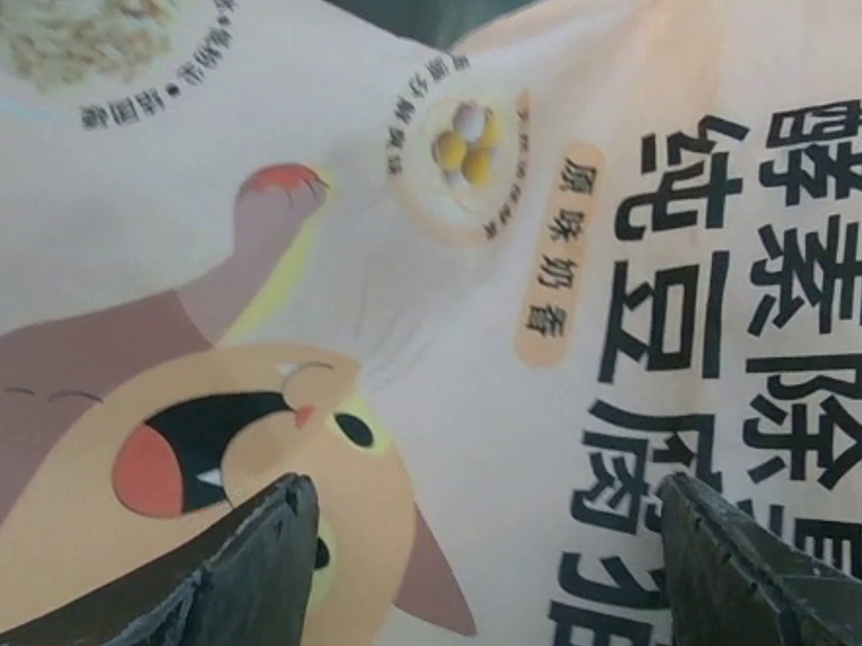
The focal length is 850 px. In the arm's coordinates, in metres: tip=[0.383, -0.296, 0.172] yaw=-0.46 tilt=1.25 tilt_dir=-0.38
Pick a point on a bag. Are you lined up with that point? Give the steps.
Bag: at (119, 242)
Where the gripper would land, going straight down: (487, 494)
Error right in the picture ≈ 0.014 m, after correcting for the viewing angle (in raw pixels, the point is left of the landing spot)
Error up in the picture ≈ 0.026 m
Picture right, in the arm's axes = (cos(yaw), sin(yaw)) = (cos(-0.46), sin(-0.46)) = (0.896, -0.444)
Picture up, in the arm's axes = (-sin(yaw), cos(yaw)) = (0.444, 0.896)
Move = error right × picture right + error up × picture up = 0.014 × (0.896, -0.444) + 0.026 × (0.444, 0.896) = (0.024, 0.017) m
Goal = tip + move = (0.383, -0.296) + (0.024, 0.017) = (0.407, -0.279) m
Length of the move = √(0.024² + 0.017²) = 0.029 m
Lined up (within 0.02 m)? 0.029 ≥ 0.02, so no
